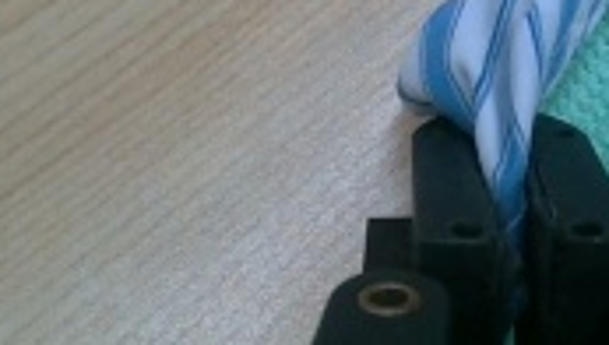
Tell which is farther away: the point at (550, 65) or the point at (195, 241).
The point at (195, 241)
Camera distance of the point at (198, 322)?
11.2 cm
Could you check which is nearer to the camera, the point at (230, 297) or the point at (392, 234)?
The point at (392, 234)
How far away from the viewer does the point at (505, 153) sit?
8.5 cm
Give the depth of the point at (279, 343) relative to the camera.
11.1 cm
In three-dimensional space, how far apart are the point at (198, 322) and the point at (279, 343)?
1.2 cm
